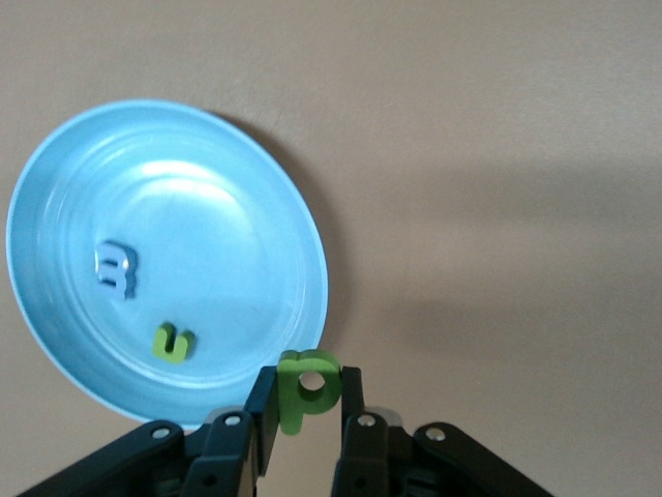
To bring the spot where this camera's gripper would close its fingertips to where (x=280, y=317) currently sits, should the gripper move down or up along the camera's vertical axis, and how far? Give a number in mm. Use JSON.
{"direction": "up", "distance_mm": 22}

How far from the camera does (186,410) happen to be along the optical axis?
26.4 centimetres

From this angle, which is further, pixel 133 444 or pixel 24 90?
pixel 24 90

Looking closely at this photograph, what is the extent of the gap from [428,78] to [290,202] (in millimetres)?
100

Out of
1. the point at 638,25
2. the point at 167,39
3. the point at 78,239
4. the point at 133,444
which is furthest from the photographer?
the point at 78,239

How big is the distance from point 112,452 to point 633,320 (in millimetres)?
265

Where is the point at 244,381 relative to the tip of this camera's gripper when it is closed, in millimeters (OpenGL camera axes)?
(-48, -21, -96)

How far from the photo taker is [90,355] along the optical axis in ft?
0.887

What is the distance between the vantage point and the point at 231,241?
0.246 meters

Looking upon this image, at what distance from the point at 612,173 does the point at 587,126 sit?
0.029 m

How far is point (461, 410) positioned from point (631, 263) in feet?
0.436

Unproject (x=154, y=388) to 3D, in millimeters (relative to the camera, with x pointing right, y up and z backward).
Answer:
(-123, -93, -272)

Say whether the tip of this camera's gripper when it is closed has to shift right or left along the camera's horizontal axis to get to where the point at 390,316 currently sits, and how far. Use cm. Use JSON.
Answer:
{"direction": "right", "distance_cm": 4.5}

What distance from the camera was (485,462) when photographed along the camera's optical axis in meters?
0.098

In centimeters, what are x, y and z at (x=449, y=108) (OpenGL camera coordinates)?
(6.3, 7.8, -21.7)

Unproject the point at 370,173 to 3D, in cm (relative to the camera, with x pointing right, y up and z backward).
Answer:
(2.1, 4.5, -23.0)

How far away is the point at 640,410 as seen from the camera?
0.244 m

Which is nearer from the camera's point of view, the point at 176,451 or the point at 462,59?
the point at 176,451

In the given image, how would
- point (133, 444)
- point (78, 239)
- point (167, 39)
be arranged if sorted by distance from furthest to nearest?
1. point (78, 239)
2. point (167, 39)
3. point (133, 444)

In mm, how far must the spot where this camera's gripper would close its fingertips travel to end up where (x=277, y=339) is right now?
93

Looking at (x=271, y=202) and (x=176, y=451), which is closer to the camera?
(x=176, y=451)

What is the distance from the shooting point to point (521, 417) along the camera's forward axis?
25.5 centimetres

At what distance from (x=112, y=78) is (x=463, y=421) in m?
0.306

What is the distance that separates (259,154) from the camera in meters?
0.208

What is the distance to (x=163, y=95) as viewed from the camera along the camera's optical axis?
0.771 ft

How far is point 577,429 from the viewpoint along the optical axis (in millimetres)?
252

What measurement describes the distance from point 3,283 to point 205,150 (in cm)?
18.6
